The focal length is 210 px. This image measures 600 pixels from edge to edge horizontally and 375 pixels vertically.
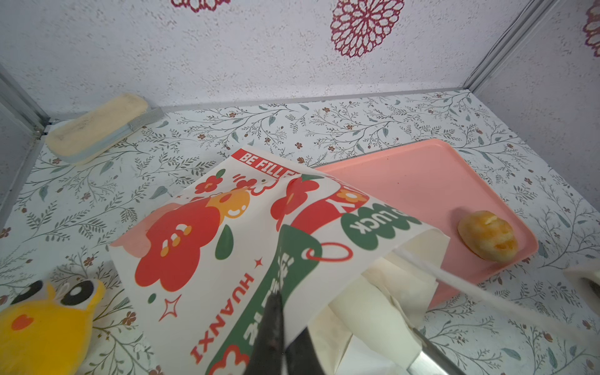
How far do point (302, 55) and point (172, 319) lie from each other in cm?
54.1

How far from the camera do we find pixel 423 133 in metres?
0.534

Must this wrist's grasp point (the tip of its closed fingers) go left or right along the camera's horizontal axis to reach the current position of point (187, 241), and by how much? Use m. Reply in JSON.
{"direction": "left", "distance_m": 0.077}

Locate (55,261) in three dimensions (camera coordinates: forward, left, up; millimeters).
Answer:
(307, 330, -103)

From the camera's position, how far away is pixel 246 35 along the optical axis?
0.448 metres

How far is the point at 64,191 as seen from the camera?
0.364 m

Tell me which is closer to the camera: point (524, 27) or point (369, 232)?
point (369, 232)

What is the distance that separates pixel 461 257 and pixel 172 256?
17.68 inches

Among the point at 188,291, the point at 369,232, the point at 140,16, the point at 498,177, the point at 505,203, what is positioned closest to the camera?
the point at 369,232

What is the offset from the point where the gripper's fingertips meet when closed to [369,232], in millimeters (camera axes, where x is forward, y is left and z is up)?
(6, -43, 30)

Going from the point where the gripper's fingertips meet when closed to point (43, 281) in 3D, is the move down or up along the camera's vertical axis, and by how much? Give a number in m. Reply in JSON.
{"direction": "down", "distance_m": 0.061}

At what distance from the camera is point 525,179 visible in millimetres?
482

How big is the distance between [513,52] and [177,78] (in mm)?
910

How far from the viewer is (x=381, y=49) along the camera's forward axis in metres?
0.545

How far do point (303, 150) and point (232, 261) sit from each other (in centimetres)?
34.9

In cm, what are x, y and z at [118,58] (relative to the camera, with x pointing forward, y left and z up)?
(42.2, 32.7, 23.9)

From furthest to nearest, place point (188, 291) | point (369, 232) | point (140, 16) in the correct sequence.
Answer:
point (140, 16) > point (188, 291) > point (369, 232)

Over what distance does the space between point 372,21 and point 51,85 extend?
0.703 meters

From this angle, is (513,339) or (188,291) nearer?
(188,291)

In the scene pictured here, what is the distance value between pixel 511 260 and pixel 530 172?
26.9 centimetres

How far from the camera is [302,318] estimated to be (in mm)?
74

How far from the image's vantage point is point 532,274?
364 millimetres

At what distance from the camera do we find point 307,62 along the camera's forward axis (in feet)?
1.718

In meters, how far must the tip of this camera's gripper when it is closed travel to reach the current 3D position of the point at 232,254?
0.070

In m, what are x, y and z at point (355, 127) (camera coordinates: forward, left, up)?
(0.522, -0.182, 0.136)

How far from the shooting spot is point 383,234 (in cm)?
9.9

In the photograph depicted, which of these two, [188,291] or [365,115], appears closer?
[188,291]
